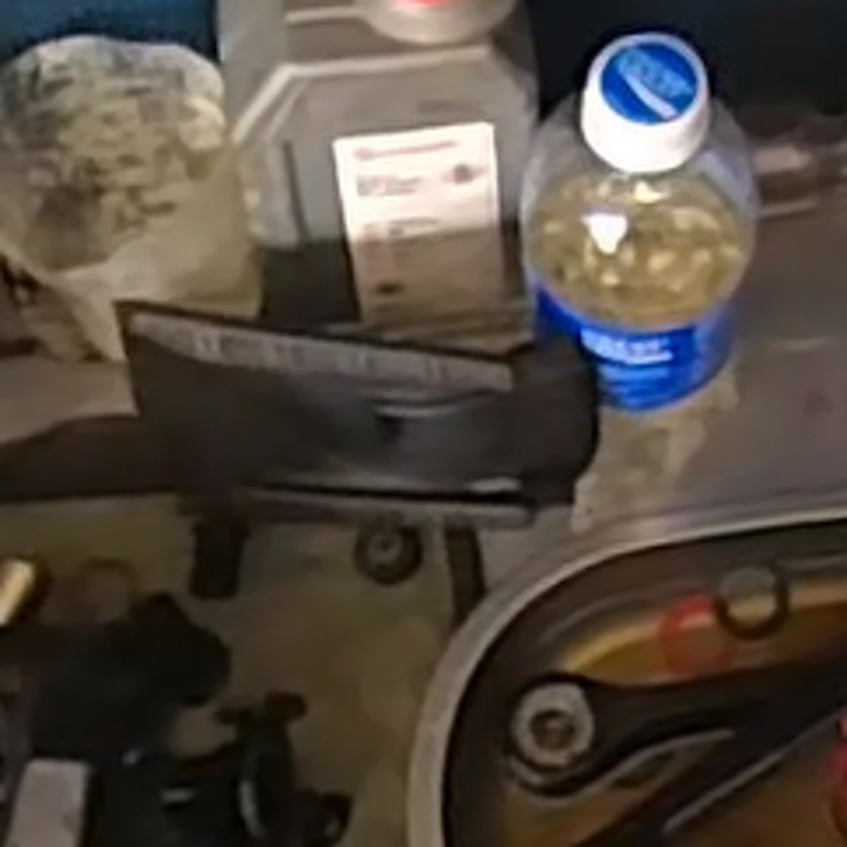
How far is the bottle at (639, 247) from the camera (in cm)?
58.2
